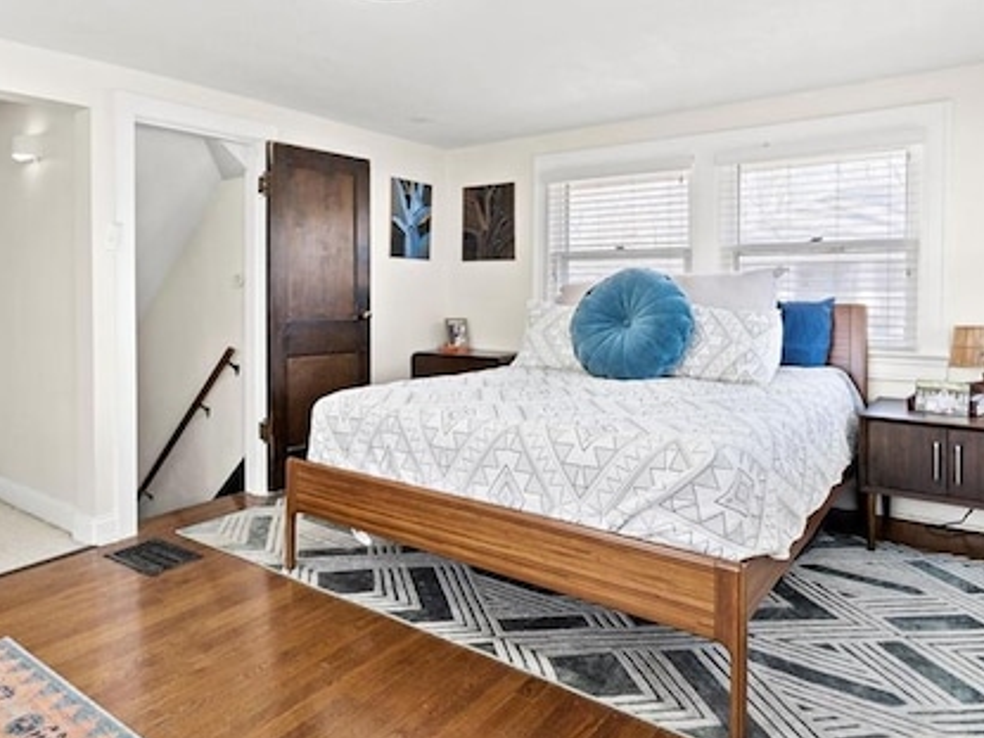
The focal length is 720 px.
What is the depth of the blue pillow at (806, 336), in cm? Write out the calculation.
Edge pixels: (807, 300), (807, 367)
Physical span: about 34.7 cm
Span in the image = 367 - 300 = 67 px
Distance from the camera = focal length * physical span / span in the image = 720 * 34.7 / 67 = 372.9 cm
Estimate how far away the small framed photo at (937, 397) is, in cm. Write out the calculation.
Edge pixels: (910, 397), (970, 403)
Physical span: about 27.3 cm
Span in the image = sqrt((970 - 910)^2 + (403 - 397)^2) = 60 px
Distance from the camera = focal length * physical span / span in the image = 720 * 27.3 / 60 = 327.6 cm
